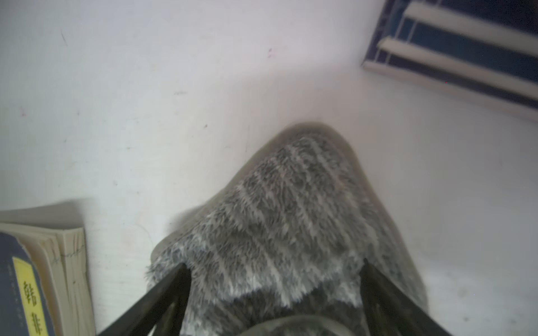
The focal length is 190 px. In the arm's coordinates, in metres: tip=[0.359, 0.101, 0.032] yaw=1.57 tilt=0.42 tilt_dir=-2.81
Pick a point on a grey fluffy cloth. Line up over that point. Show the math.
Grey fluffy cloth: pixel (273, 247)
Going straight down, the gripper lands at: (271, 266)
Gap right in the image: about 0.001 m
Gap up in the image: about 0.008 m
Image right, in the arm's axes = (cos(yaw), sin(yaw)) = (cos(1.57), sin(1.57)) = (0.001, 1.000)
Image up, in the arm's axes = (-sin(yaw), cos(yaw)) = (-1.000, 0.001)
Move = gap right * image right + gap up * image up = 0.001 * (0.001, 1.000) + 0.008 * (-1.000, 0.001) = (-0.008, 0.001) m
New position = tip + move = (0.359, 0.101) + (-0.008, 0.001) = (0.351, 0.102) m
Length of the move = sqrt((-0.008)^2 + 0.001^2) = 0.008 m
Lined up already (within 0.02 m)? 0.008 < 0.02, so yes
